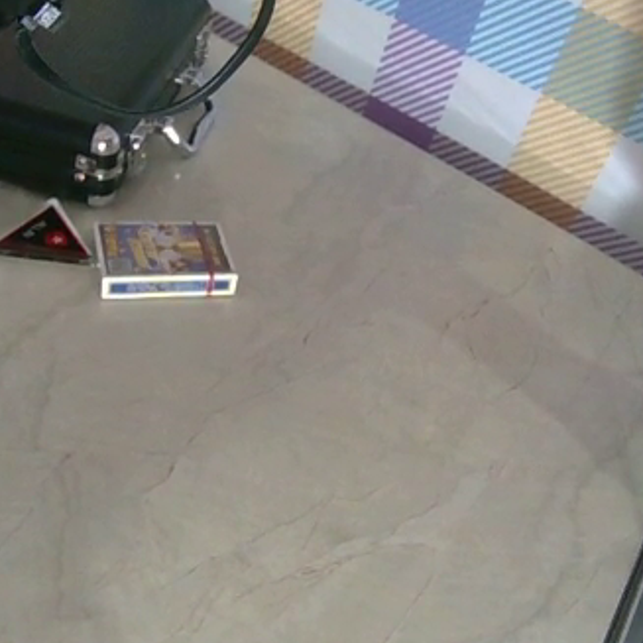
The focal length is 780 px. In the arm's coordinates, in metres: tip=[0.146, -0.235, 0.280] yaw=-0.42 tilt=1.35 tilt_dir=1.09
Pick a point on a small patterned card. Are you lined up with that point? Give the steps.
Small patterned card: pixel (168, 258)
Where the gripper would land, going straight down: below the image
Error right in the image: about -0.060 m
Error up in the image: about 0.372 m
Image right, in the arm's axes = (cos(yaw), sin(yaw)) = (cos(-0.42), sin(-0.42)) = (0.913, -0.408)
Image up, in the arm's axes = (-sin(yaw), cos(yaw)) = (0.408, 0.913)
Move = error right * image right + error up * image up = -0.060 * (0.913, -0.408) + 0.372 * (0.408, 0.913) = (0.097, 0.364) m
New position = tip + move = (0.146, -0.235) + (0.097, 0.364) = (0.243, 0.129) m
Length of the move = sqrt(0.097^2 + 0.364^2) = 0.377 m
Lined up (within 0.02 m)? 0.377 >= 0.02, so no
